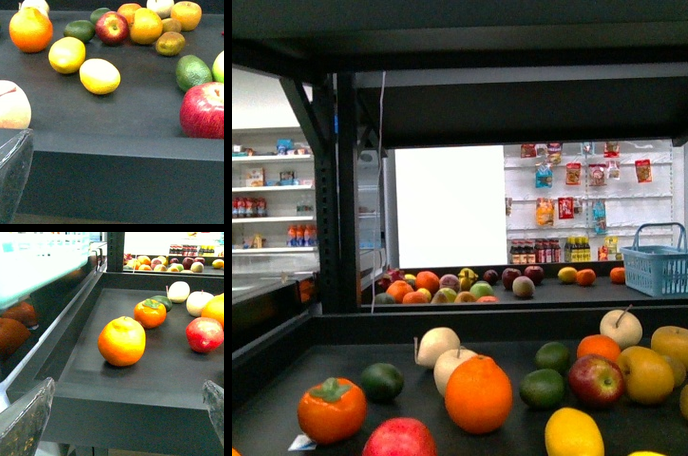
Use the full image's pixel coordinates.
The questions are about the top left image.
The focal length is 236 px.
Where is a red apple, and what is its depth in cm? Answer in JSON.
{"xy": [216, 109], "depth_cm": 25.4}
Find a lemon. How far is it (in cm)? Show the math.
Position in the image: (100, 75)
Opposite edges: (79, 76), (120, 76)
Span in pixels = 120 - 79 = 41 px
Physical span ≈ 7.0 cm
Distance = focal length * physical span / span in pixels = 236 * 7.0 / 41 = 40.3 cm
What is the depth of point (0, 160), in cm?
7.6
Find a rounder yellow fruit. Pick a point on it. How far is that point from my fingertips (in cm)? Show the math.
Where the fingertips would meet: pixel (132, 137), depth ≈ 10.0 cm
Rounder yellow fruit: pixel (67, 54), depth ≈ 44.4 cm
Ahead = object depth - fingertip depth = 44.4 - 10.0 = 34.4 cm
Right of the fingertips ≈ -9.5 cm
Down from the fingertips ≈ -8.0 cm
Distance = sqrt(ahead^2 + right^2 + down^2) = sqrt(34.4^2 + (-9.5)^2 + (-8.0)^2) = 36.6 cm
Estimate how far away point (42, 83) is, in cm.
44.1
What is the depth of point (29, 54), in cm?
55.4
